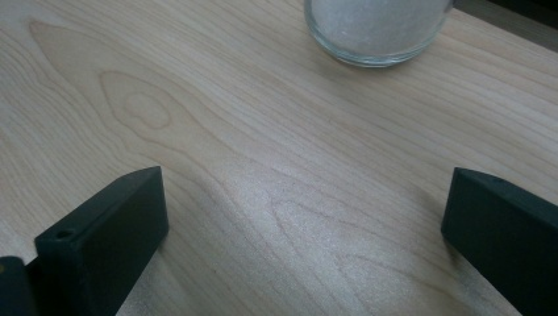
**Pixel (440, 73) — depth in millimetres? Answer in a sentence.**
The camera is separated from pixel (440, 73) by 114 mm.

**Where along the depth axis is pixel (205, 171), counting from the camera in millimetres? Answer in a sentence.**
Pixel (205, 171) sits 98 mm from the camera.

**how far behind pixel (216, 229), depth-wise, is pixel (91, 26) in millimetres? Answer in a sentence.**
From the viewpoint, pixel (91, 26) is farther than pixel (216, 229) by approximately 39 mm.

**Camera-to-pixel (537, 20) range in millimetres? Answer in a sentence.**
As far as I can tell, pixel (537, 20) is 124 mm from the camera.

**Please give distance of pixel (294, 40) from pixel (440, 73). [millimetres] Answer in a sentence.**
Pixel (294, 40) and pixel (440, 73) are 61 mm apart.

